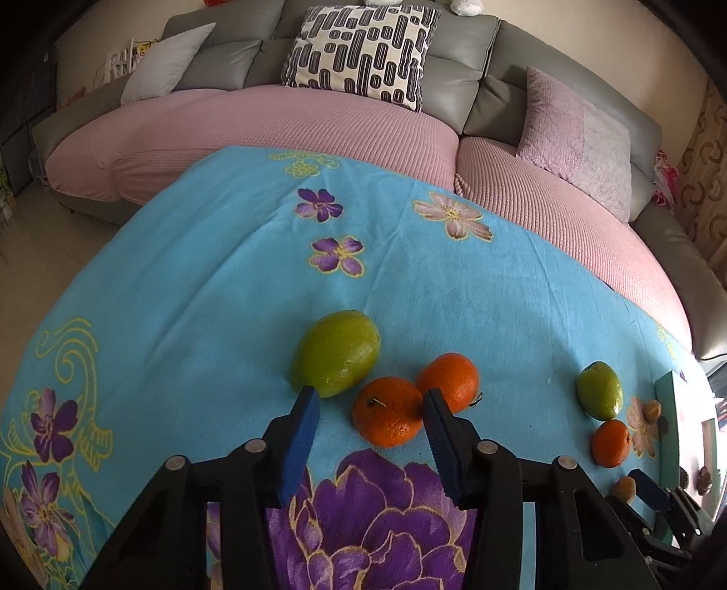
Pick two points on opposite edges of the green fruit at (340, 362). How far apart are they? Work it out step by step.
Actual size ≈ 3.6 cm
Endpoints: (308, 330), (359, 381)
Size in pixels = √((359 − 308)² + (381 − 330)²) = 72 px
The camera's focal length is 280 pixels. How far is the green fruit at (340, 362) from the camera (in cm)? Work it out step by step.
Depth = focal length × actual size / size in pixels = 280 × 3.6 / 72 = 14.0 cm
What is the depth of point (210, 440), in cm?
11.1
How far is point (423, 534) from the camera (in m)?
0.10
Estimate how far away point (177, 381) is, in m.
0.12
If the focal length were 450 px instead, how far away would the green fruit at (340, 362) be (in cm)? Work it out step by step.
Depth = focal length × actual size / size in pixels = 450 × 3.6 / 72 = 22.5 cm
